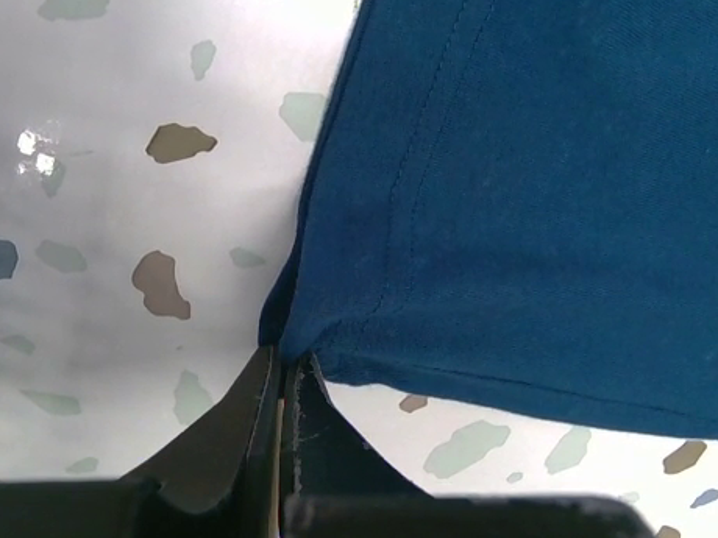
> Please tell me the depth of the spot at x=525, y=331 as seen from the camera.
172 millimetres
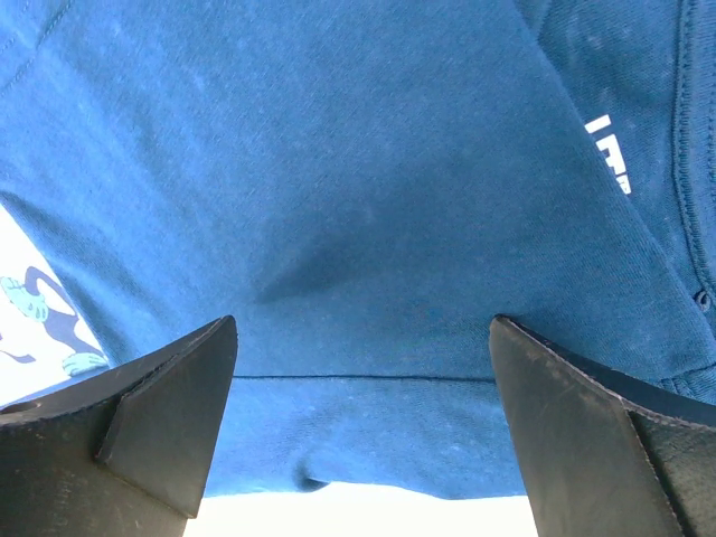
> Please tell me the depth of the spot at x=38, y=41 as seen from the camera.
131 millimetres
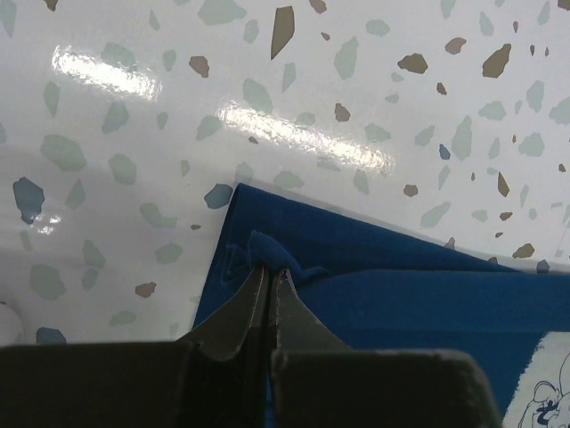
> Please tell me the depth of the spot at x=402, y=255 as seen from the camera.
225 millimetres
